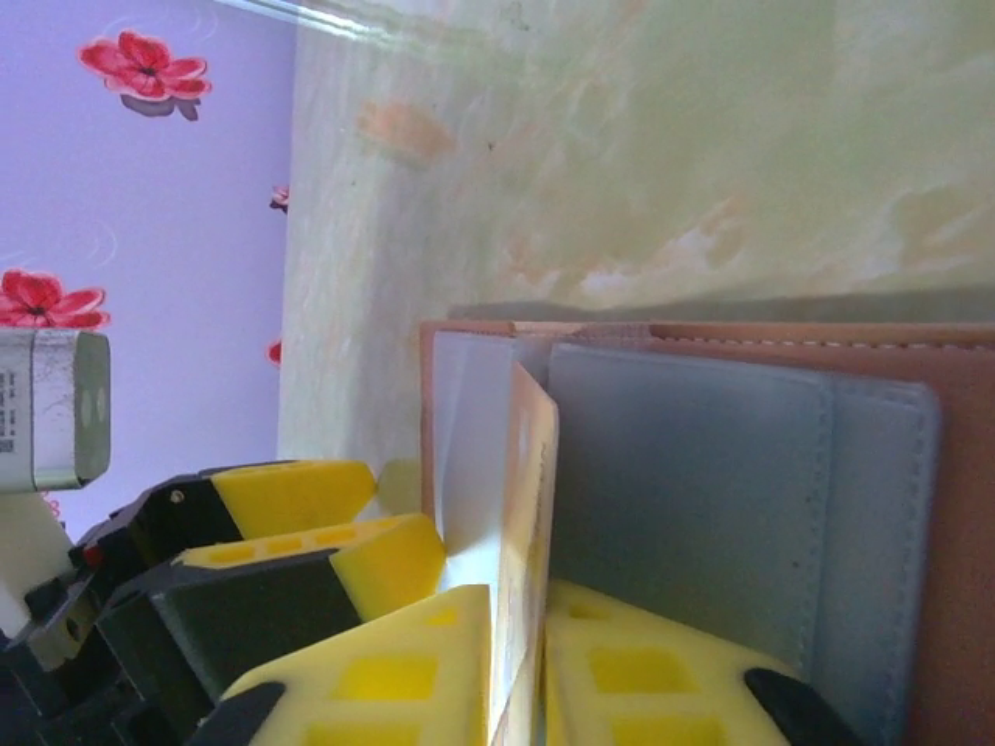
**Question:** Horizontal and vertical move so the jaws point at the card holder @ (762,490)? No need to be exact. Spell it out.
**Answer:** right: thirty-two millimetres and up: twenty-six millimetres

